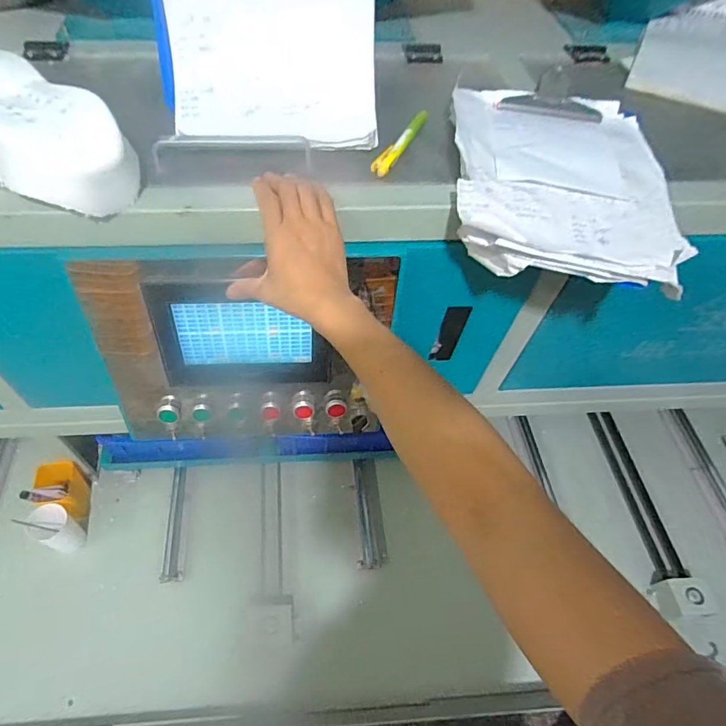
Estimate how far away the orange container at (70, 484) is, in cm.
84.8
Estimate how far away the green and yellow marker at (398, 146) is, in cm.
49.7
